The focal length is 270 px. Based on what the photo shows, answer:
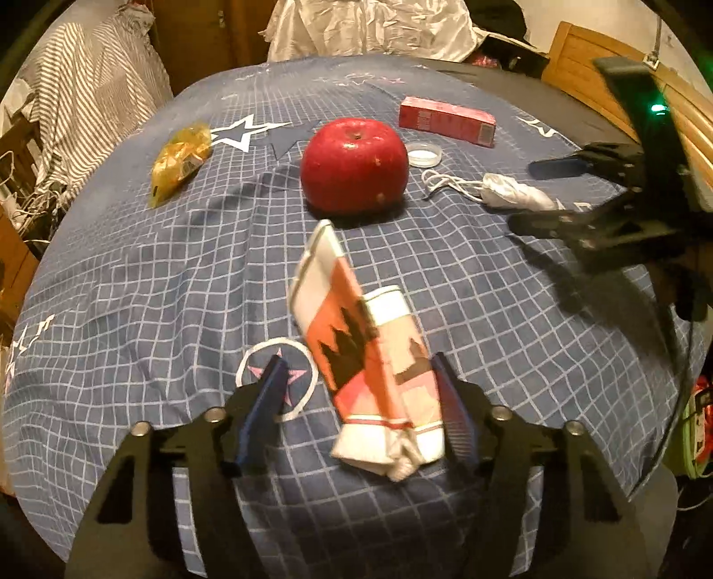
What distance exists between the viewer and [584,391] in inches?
4.23

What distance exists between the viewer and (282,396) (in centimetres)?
10.7

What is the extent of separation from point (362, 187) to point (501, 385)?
138mm

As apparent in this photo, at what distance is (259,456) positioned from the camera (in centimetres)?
7.2

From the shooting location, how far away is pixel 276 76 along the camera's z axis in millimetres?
527

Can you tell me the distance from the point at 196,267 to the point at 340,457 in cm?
14.2

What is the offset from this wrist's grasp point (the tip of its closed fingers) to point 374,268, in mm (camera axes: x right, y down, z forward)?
(9, -52, 24)

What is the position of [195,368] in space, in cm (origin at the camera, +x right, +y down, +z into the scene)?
(-8.1, 3.5, 11.6)

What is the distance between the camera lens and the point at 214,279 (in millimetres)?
149

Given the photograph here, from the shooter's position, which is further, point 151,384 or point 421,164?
point 421,164

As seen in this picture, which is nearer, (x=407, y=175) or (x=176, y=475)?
(x=176, y=475)

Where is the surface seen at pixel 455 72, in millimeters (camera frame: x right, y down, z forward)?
(339, -789, 672)

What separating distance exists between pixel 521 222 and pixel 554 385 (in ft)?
0.37

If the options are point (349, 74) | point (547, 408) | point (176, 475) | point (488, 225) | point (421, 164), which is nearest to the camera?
point (176, 475)

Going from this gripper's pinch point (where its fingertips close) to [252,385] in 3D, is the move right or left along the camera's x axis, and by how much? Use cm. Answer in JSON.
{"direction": "left", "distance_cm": 3.9}

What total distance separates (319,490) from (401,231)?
0.503 ft

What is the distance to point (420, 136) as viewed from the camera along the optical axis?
292 millimetres

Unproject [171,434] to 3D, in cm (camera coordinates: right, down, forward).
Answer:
(-6.1, 4.4, 6.5)

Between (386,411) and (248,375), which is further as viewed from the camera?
(248,375)

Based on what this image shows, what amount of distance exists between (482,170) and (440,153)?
0.05m

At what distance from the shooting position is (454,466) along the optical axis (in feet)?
0.31

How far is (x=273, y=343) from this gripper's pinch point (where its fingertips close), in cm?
4.3

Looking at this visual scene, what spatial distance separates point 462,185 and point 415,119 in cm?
15.9

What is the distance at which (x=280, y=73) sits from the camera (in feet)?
1.81

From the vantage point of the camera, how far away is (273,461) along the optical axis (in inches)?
3.72

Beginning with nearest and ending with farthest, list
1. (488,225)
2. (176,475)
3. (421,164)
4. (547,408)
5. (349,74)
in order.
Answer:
(176,475)
(547,408)
(488,225)
(421,164)
(349,74)

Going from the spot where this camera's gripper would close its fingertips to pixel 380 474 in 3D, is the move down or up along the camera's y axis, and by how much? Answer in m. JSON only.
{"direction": "down", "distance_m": 0.033}
